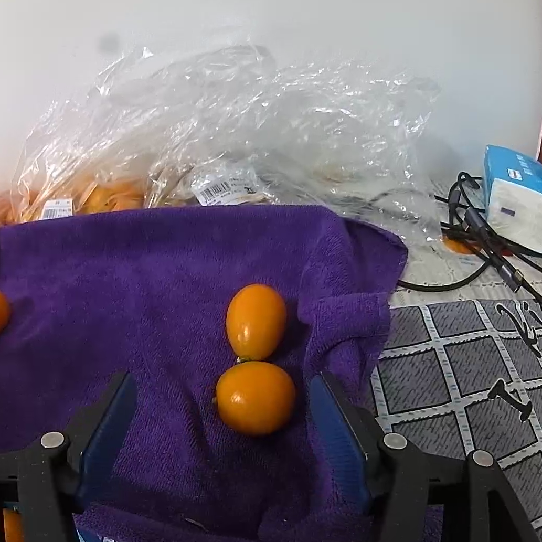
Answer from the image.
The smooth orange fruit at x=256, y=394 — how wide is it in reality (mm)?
34 mm
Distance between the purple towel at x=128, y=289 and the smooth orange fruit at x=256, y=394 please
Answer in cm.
13.6 cm
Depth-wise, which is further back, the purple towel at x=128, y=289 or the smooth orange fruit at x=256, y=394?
The purple towel
